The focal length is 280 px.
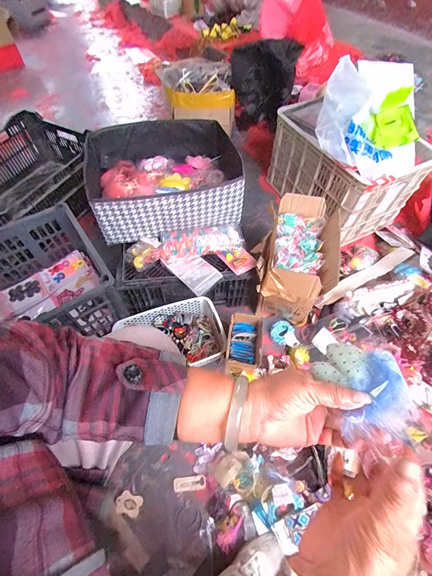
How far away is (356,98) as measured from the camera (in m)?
0.785

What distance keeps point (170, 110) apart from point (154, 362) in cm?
125.8

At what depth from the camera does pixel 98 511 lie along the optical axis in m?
0.320

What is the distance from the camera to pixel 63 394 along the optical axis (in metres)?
0.265

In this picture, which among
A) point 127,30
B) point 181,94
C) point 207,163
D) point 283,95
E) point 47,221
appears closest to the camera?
point 47,221

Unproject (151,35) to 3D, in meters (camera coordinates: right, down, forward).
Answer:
(-0.447, -1.754, 1.929)

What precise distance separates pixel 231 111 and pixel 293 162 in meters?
0.427

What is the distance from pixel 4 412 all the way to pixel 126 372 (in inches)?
3.87

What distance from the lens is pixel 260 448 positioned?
0.700 m

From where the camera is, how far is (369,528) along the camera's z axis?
0.675ft

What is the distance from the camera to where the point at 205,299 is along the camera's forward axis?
0.845 meters

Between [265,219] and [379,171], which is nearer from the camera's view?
[379,171]

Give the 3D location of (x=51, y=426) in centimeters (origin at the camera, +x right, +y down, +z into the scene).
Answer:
(-16.1, 13.6, 27.4)

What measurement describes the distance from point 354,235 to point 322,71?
0.844 meters

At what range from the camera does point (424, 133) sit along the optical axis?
1.205 meters

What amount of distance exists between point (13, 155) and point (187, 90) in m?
0.843

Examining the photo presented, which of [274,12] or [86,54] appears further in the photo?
[86,54]

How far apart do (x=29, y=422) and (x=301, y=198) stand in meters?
0.867

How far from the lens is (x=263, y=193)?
1.228m

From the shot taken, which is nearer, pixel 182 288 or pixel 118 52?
pixel 182 288

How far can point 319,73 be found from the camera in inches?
51.32

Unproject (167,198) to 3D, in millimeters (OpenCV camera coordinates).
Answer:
(-121, -221, 691)

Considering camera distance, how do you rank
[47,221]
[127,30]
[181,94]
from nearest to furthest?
[47,221]
[181,94]
[127,30]
